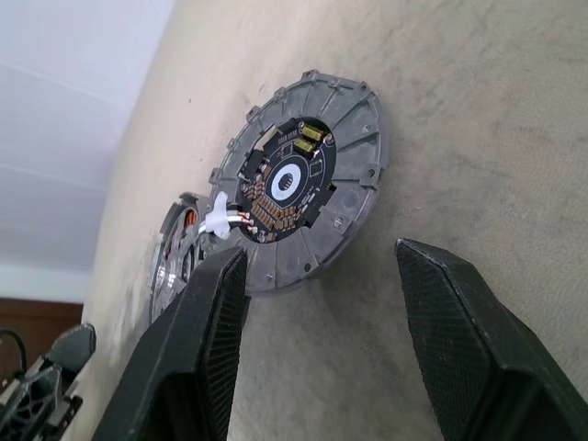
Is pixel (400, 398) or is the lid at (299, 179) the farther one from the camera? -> lid at (299, 179)
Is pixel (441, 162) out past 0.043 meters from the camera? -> yes
